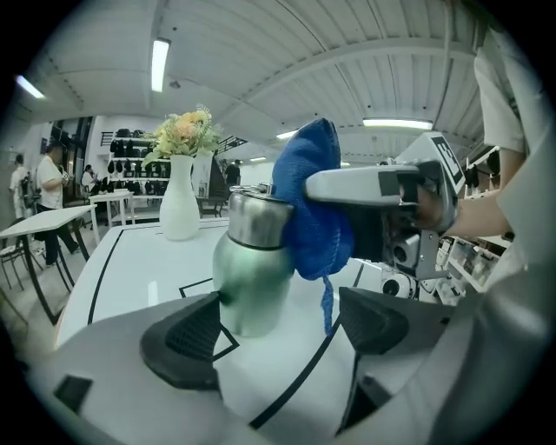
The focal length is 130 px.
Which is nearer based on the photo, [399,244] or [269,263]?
[269,263]

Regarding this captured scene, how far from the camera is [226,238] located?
95 mm

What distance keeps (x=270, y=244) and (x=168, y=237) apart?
11.96 inches

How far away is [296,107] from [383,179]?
3.088 meters

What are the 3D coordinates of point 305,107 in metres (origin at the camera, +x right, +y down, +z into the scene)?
(0.507, -2.349, 2.059)

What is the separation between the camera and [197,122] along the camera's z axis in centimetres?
22.5

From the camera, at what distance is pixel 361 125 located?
7.147 ft

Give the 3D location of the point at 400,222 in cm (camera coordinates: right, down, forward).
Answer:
(14.9, -0.4, 12.7)

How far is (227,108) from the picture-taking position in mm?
2268

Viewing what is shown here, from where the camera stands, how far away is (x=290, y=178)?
122 millimetres

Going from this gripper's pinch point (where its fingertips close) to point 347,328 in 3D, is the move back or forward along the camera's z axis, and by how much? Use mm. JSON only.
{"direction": "back", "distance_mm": 56}

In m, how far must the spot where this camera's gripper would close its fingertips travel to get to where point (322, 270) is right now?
0.034

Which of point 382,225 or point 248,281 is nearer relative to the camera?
point 248,281

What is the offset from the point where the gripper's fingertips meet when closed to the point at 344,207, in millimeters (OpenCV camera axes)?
(52, -70, 4)

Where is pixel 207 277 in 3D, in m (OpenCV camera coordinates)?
(-0.114, 0.082, 0.183)

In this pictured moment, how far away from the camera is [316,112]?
2.169 m

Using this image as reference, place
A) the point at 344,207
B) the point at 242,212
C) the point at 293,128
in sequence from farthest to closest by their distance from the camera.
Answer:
the point at 293,128 > the point at 344,207 > the point at 242,212

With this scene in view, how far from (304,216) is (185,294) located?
0.177 m

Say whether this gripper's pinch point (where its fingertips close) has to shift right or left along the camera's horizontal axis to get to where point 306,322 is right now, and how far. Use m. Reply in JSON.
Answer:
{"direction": "right", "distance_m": 0.024}

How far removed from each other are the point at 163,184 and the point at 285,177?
11.178 feet

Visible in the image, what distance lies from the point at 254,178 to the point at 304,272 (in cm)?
502.1

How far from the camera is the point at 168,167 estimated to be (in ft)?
7.185

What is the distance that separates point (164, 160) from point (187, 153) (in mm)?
3112

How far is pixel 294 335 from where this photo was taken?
0.387ft

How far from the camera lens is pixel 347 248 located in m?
0.117

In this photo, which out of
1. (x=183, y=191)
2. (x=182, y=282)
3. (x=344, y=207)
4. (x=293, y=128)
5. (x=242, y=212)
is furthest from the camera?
(x=293, y=128)
